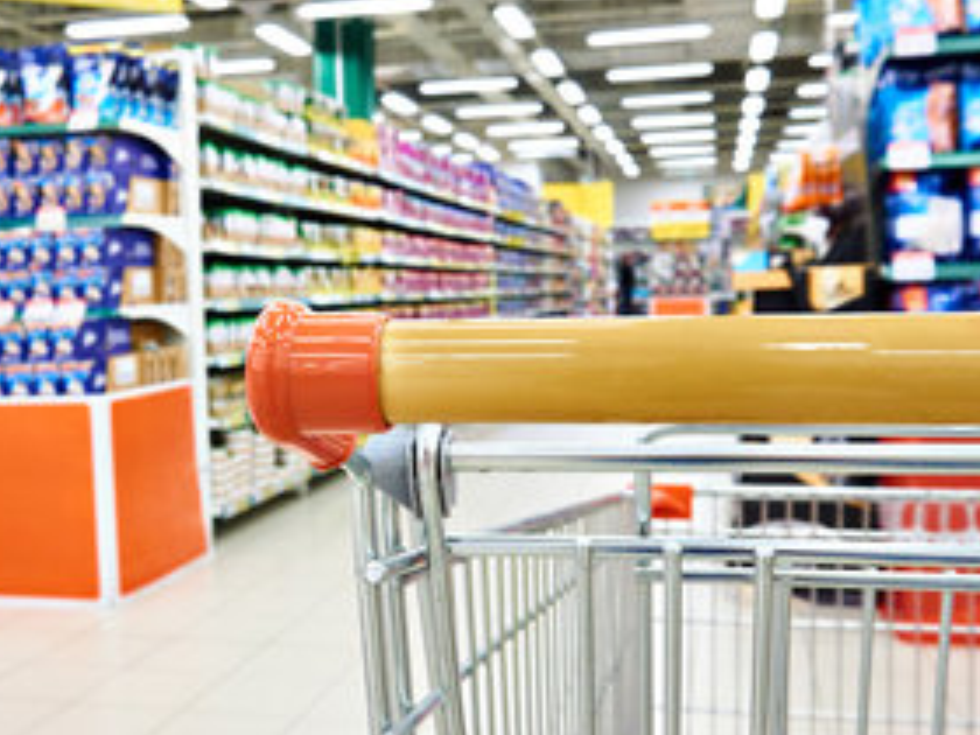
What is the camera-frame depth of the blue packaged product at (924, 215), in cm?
401.2
